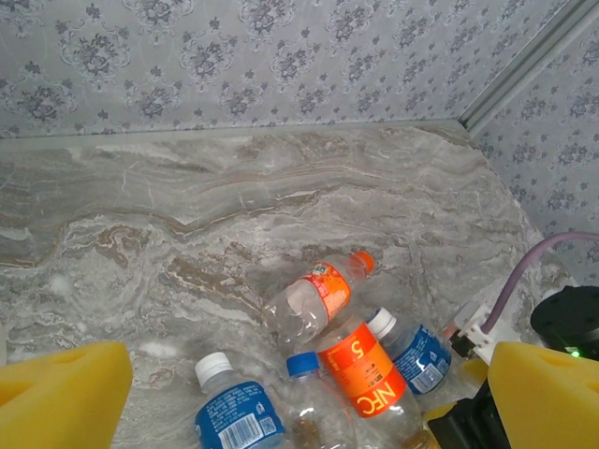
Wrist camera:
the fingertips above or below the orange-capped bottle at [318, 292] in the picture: Below
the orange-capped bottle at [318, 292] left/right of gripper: Right
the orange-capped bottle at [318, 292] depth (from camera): 37.4 cm
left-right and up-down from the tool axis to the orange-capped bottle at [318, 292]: 1.1 cm right, 15.1 cm down
